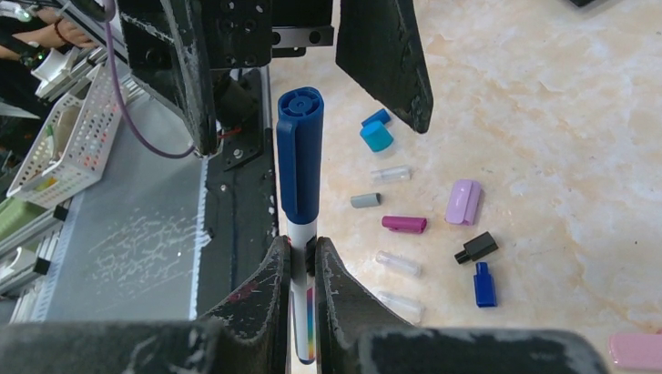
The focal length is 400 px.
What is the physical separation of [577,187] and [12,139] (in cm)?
396.4

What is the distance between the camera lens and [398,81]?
0.140 metres

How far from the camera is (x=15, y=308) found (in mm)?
695

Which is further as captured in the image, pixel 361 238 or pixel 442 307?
pixel 361 238

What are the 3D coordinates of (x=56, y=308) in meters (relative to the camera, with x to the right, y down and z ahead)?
(-0.450, 0.198, 0.619)

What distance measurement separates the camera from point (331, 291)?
0.092 metres

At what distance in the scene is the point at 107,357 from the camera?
0.031 meters

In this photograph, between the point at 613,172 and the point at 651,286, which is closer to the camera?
the point at 651,286

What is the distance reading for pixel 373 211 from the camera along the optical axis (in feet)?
1.314

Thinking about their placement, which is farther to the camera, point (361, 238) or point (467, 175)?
point (361, 238)

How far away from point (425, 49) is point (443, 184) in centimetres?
19.2

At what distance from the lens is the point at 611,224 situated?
0.286 metres

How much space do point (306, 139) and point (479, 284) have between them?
0.818ft

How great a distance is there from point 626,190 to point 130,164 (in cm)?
74.9

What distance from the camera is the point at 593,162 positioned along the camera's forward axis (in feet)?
1.031

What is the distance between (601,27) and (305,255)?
0.390m

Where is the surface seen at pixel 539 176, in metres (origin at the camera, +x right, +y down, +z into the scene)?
(0.172, -0.009, 0.331)

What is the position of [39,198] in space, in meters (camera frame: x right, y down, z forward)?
(-0.606, 0.025, 0.789)

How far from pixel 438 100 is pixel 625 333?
0.265 m

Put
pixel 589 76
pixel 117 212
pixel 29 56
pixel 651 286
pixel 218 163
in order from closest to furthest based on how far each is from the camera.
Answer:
pixel 651 286
pixel 589 76
pixel 218 163
pixel 117 212
pixel 29 56

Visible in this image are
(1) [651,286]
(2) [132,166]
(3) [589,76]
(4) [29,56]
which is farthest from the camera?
(4) [29,56]

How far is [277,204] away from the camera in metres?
0.483

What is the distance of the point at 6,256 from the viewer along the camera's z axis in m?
0.814
